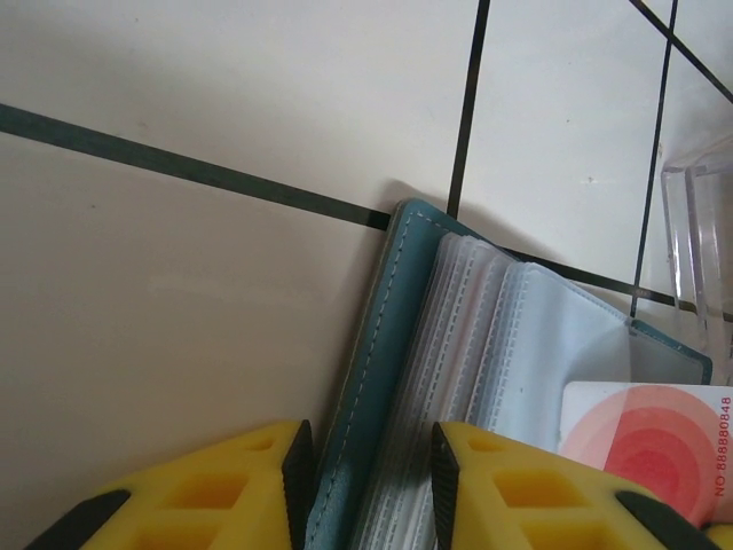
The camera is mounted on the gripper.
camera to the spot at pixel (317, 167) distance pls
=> 3.7 in.
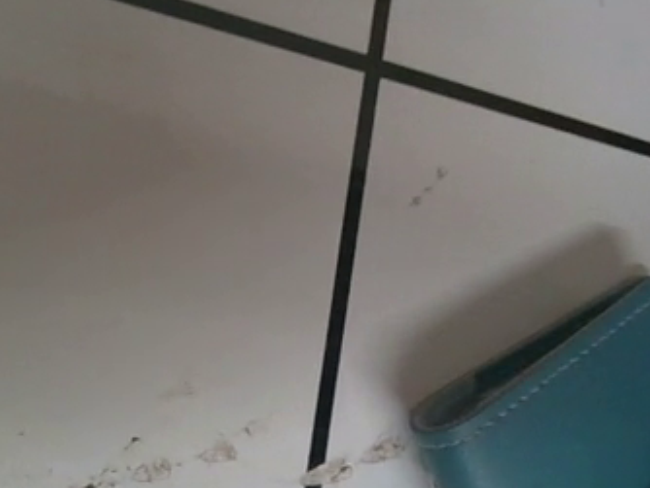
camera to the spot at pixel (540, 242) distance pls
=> 7.1 in.
